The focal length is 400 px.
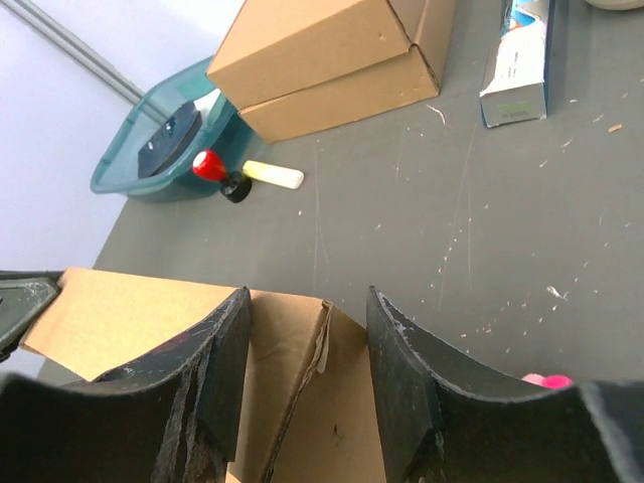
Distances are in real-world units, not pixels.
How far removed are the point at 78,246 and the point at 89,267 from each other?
46mm

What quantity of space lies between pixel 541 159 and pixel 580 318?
130mm

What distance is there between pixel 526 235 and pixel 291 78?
0.302m

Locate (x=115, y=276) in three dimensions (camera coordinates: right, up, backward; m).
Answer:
(-0.129, -0.019, -0.244)

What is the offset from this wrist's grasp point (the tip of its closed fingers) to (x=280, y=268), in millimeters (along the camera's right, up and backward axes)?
(-42, -5, -280)

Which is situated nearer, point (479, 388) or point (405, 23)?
point (479, 388)

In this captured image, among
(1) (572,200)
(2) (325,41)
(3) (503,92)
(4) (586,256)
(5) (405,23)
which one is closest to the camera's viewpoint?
(4) (586,256)

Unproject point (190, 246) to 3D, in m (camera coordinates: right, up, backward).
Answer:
(-0.189, -0.002, -0.568)

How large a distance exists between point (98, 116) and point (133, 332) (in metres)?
0.779

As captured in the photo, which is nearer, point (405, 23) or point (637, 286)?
point (637, 286)

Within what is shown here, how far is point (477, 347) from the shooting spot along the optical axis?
269 millimetres

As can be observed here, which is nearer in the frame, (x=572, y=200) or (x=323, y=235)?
(x=572, y=200)

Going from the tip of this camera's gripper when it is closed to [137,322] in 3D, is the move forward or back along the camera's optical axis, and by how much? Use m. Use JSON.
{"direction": "forward", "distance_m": 0.054}

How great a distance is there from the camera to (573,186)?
0.280 meters

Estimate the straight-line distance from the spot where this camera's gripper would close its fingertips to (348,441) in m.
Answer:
0.057

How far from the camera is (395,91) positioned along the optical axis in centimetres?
41.6

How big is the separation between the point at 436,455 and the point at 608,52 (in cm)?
37.6

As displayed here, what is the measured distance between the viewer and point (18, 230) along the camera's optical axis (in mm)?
699

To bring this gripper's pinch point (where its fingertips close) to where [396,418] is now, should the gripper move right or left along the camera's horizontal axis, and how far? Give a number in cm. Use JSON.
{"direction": "right", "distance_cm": 2.2}

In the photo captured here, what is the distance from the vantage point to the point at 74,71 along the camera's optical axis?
0.780 meters

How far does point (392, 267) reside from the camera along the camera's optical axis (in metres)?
0.342

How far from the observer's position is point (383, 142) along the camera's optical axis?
424 mm

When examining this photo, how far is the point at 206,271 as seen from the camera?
512 mm

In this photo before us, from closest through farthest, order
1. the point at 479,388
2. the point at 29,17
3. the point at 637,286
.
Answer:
the point at 479,388, the point at 637,286, the point at 29,17

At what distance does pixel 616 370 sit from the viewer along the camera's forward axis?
0.219 m

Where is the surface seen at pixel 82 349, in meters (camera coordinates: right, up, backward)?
(-0.136, -0.059, -0.221)

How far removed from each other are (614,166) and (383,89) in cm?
23.0
